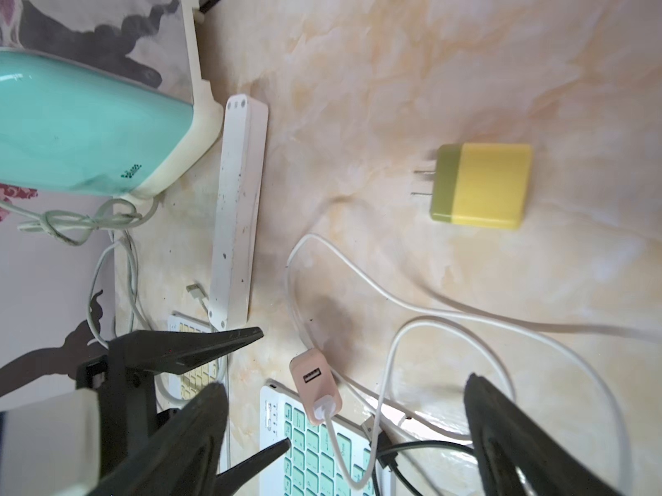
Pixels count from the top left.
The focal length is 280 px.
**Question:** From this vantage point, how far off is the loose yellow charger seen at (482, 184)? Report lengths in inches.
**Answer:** about 5.7in

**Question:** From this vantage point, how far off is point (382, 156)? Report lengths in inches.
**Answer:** about 8.2in

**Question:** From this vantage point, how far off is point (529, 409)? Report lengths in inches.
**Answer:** about 6.1in

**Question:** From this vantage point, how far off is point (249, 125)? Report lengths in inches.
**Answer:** about 10.6in

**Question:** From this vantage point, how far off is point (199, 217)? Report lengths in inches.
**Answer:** about 15.0in

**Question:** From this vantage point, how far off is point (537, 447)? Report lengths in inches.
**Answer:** about 2.5in

